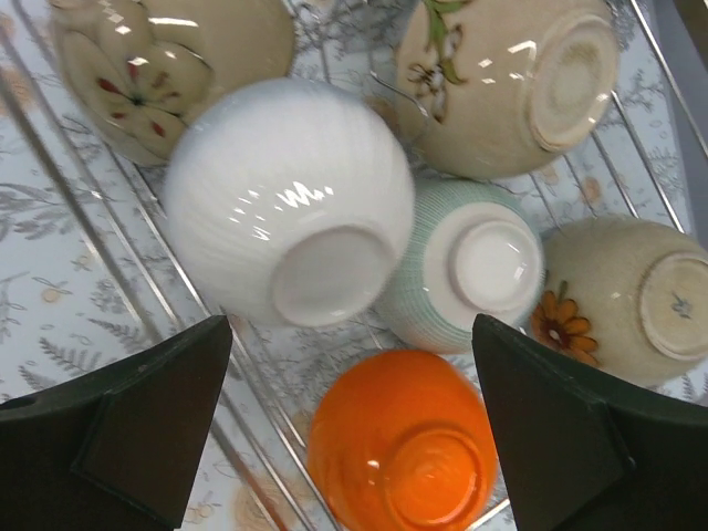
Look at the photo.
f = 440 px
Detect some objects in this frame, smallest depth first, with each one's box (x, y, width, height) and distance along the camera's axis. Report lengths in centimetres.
- white bowl: [164, 79, 250, 247]; 15.6 cm
- beige floral bowl: [50, 0, 244, 165]; 16.3 cm
- beige floral bowl: [397, 0, 221, 179]; 19.0 cm
- orange bowl: [308, 350, 189, 181]; 21.6 cm
- light green striped bowl: [375, 178, 169, 176]; 21.9 cm
- beige floral bowl: [531, 216, 177, 170]; 23.5 cm
- metal wire dish rack: [0, 0, 708, 531]; 28.2 cm

